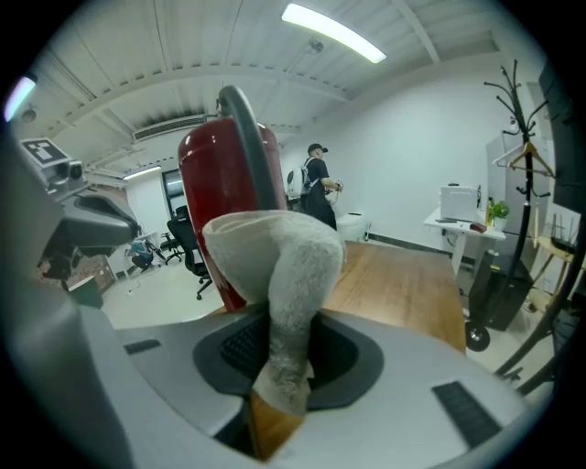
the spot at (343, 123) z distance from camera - 2.18 meters
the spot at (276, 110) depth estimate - 2.38 meters
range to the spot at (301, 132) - 3.28 meters
